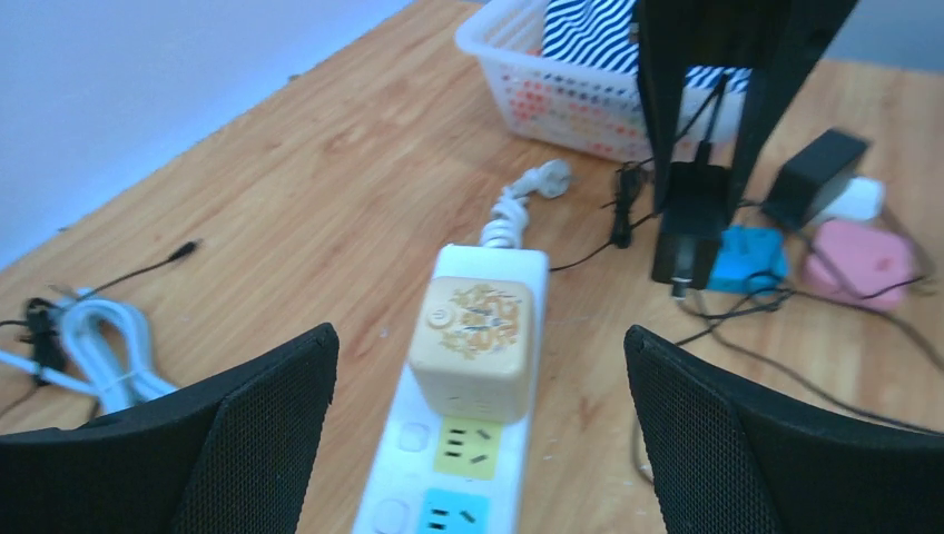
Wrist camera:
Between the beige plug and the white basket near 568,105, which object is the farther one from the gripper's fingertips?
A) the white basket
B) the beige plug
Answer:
A
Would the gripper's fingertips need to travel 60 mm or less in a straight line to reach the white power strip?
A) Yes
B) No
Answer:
B
